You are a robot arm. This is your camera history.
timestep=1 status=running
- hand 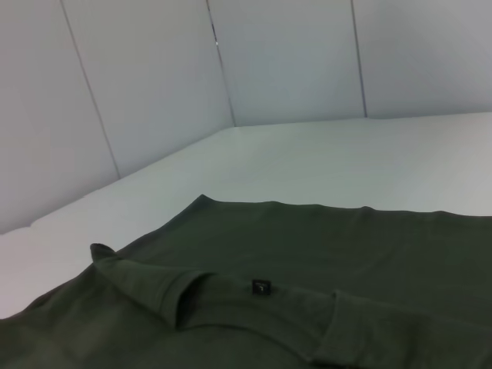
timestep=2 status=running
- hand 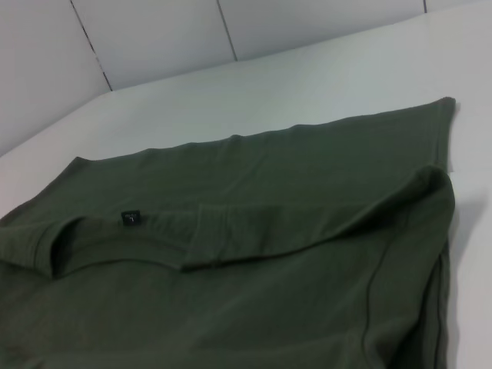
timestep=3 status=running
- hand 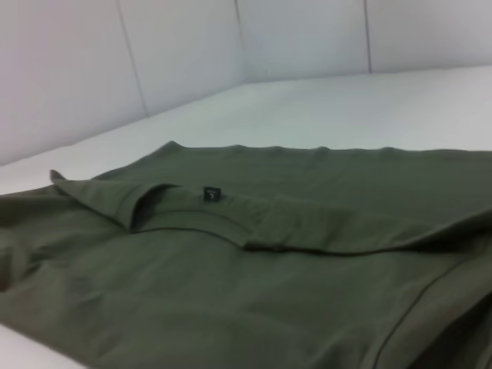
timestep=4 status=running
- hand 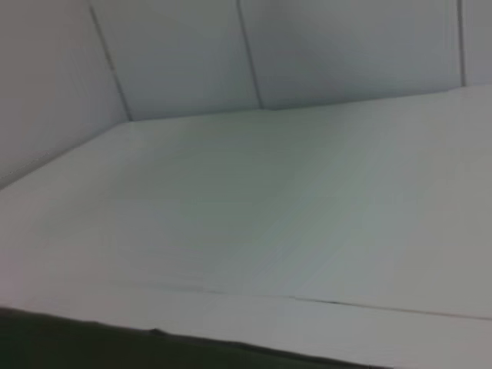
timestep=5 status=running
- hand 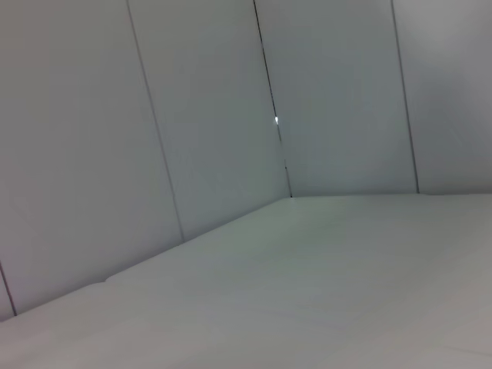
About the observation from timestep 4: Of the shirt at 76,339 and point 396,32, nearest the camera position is the shirt at 76,339.
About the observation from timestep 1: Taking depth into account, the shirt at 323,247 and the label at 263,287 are 13.1 cm apart.
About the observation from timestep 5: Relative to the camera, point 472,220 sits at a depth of 81.2 cm.
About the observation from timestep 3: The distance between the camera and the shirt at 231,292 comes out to 32.4 cm.
